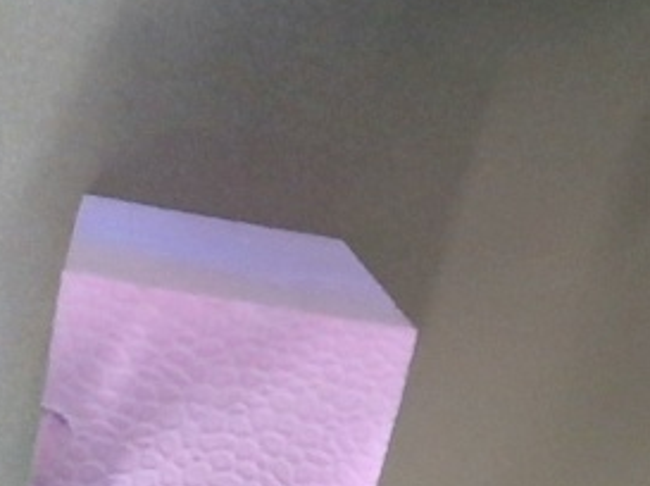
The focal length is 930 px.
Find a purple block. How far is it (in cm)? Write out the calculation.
Location: (227, 356)
Edge pixels: (46, 395), (383, 455)
Apparent span = sqrt((383 - 46)**2 + (455 - 395)**2) = 342 px
Actual span ~ 5.8 cm
Depth = focal length * actual span / apparent span = 930 * 5.8 / 342 = 15.8 cm
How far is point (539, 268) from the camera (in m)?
0.22
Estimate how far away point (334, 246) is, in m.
0.21
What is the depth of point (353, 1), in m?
0.20
